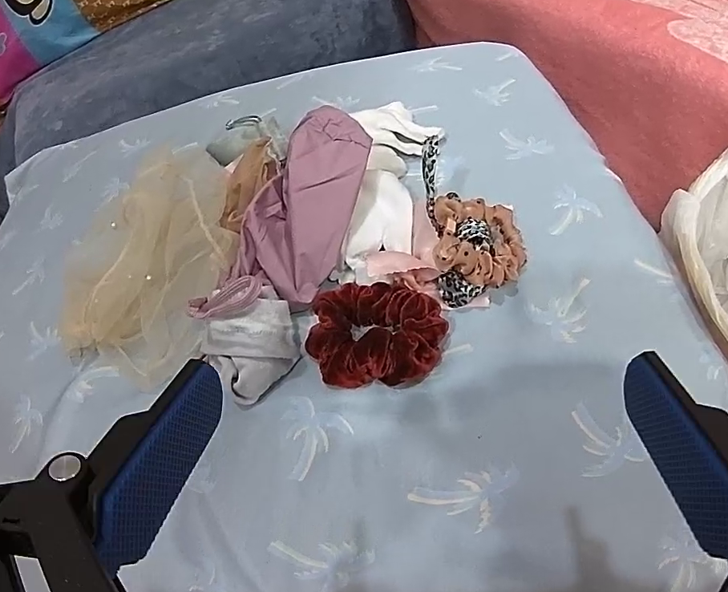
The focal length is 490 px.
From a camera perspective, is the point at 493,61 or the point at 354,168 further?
the point at 493,61

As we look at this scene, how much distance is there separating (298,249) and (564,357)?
0.591 feet

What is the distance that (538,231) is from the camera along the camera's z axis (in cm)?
33.7

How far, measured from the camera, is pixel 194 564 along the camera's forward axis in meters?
0.244

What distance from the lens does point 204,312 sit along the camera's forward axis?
272mm

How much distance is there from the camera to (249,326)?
0.928ft

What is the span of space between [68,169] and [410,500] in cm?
55.0

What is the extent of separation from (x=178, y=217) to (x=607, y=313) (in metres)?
0.299

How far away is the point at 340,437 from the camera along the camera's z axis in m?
0.279

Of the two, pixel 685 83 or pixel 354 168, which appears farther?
pixel 685 83

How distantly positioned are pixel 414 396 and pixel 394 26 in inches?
28.82

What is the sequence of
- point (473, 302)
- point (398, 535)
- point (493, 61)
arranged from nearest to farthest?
point (398, 535) → point (473, 302) → point (493, 61)

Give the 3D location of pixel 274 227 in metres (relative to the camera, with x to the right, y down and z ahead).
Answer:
(-0.062, -0.046, 0.332)

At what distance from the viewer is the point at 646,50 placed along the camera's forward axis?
1.317 feet

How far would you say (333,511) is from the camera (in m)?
0.254

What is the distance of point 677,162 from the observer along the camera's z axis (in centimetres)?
43.4

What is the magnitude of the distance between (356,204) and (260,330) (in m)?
0.114

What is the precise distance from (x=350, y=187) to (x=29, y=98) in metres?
0.797

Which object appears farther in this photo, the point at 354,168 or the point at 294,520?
the point at 354,168

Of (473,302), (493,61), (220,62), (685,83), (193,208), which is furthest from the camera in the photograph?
(220,62)

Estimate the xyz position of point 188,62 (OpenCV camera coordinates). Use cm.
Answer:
(-27.8, -33.9, 65.6)

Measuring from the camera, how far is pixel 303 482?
0.267 meters

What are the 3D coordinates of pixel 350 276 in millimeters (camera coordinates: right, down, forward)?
(-9, -13, 335)
